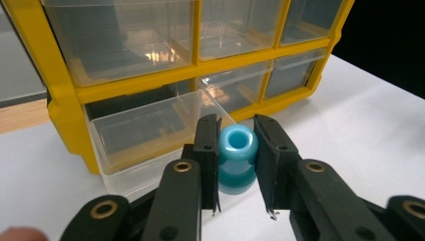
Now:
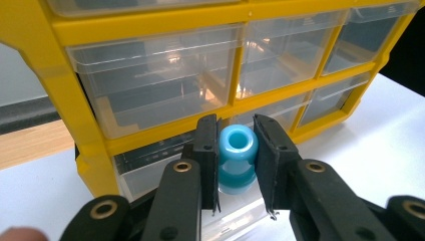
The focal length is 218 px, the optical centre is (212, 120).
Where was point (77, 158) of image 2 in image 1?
[49, 104]
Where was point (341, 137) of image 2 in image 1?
[306, 110]
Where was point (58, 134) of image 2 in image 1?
[34, 112]
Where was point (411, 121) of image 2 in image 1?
[368, 97]
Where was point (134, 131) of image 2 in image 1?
[103, 81]
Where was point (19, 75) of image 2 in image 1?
out of view
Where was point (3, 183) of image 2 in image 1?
out of view
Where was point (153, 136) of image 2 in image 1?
[122, 87]
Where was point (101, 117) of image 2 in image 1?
[71, 62]
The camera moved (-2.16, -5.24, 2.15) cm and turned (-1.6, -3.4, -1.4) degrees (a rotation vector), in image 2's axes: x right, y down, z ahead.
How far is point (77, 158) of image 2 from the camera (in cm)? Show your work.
Match in image 1: (49, 104)
Lens distortion: small
Corrected for the turn = (49, 104) rotated by (1.6, 3.4, 1.4) degrees = (68, 95)
Parallax in y = 95 − 158 = -63 px
Pixels from centre = 95 − 120 = -25 px
Depth = (focal length × move down − pixels from centre × move ahead) ÷ parallax = (218 × (-5.24) − (-25) × 2.15) ÷ (-63) = (-1142.32 − (-53.75)) ÷ (-63) = -1088.57 ÷ (-63) = 17.3 cm
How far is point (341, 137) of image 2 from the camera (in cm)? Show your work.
Match in image 1: (306, 110)
Lens distortion: small
Corrected for the turn = (306, 110) rotated by (1.6, 3.4, 1.4) degrees = (322, 106)
Parallax in y = 106 − 137 = -31 px
Pixels from centre = 106 − 120 = -14 px
Depth = (focal length × move down − pixels from centre × move ahead) ÷ parallax = (218 × (-5.24) − (-14) × 2.15) ÷ (-31) = (-1142.32 − (-30.1)) ÷ (-31) = -1112.22 ÷ (-31) = 35.9 cm
